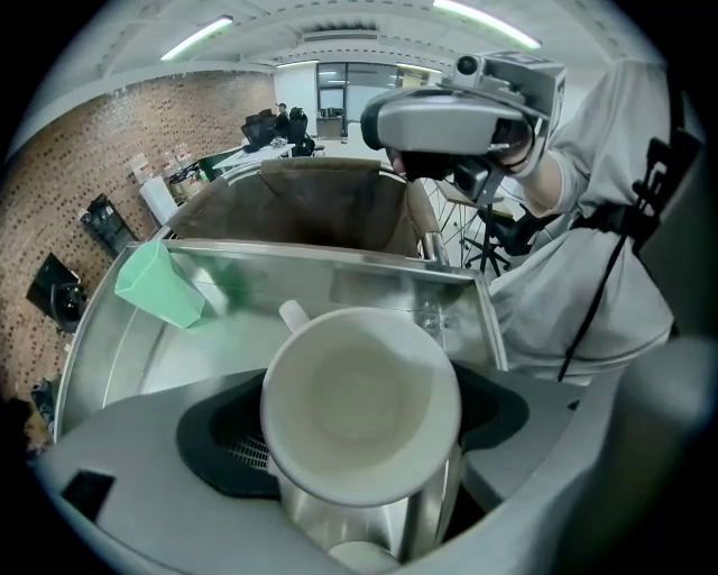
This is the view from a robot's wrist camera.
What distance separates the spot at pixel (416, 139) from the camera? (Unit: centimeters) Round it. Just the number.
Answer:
7
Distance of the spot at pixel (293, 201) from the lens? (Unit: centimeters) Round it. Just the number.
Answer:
39
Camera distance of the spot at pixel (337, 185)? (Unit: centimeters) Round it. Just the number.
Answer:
37
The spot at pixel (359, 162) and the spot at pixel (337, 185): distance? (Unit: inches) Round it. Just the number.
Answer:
3
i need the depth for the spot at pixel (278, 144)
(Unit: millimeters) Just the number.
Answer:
1421
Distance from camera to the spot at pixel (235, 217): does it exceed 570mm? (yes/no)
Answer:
No.
